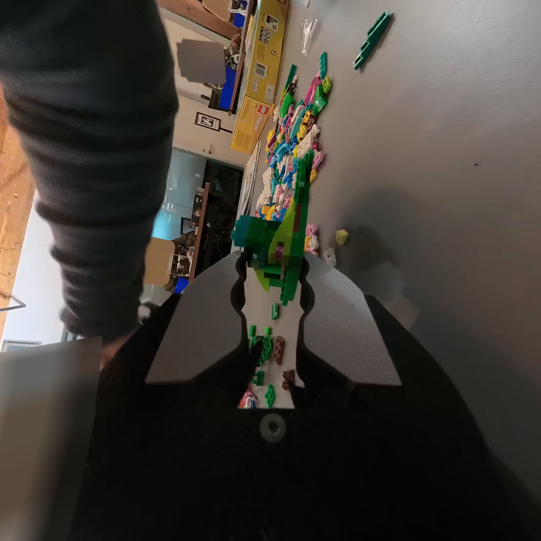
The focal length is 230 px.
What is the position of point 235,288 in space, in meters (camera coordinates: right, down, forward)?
(-0.015, 0.008, 0.097)

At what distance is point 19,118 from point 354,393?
0.26m

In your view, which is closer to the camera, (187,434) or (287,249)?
(187,434)

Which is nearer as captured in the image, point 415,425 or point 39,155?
point 415,425

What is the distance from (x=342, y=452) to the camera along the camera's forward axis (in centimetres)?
4.6

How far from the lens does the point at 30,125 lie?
157mm

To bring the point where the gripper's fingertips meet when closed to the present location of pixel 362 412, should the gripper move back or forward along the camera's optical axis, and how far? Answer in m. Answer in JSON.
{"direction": "back", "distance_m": 0.085}

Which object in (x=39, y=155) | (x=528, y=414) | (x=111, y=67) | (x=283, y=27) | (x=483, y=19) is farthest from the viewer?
(x=283, y=27)

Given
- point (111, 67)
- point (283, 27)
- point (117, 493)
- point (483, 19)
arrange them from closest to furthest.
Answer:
point (117, 493) → point (483, 19) → point (111, 67) → point (283, 27)

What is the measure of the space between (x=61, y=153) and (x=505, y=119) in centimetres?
26.0

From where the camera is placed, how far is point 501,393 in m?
0.07

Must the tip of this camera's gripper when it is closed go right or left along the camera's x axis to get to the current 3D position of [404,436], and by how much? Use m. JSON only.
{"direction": "right", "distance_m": 0.029}

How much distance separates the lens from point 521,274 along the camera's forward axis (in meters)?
0.07

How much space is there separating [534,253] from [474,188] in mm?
33

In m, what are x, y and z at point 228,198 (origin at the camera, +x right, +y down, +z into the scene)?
(-0.755, -1.299, 4.096)

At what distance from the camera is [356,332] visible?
77 millimetres

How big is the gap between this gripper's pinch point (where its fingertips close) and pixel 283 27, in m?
0.61

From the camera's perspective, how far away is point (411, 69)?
0.422 feet

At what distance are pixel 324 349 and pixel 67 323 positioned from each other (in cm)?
35.6

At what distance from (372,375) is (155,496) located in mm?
56

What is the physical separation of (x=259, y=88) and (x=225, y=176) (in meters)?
3.94

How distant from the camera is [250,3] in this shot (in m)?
1.97

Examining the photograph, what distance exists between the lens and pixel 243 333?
7.6 cm

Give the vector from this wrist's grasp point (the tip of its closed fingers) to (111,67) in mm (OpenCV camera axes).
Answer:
(-101, -120, 0)

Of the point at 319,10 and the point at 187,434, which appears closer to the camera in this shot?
the point at 187,434

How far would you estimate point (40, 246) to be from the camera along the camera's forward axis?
315.5 cm

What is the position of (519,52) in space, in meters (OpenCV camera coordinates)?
(0.089, -0.078, 0.081)
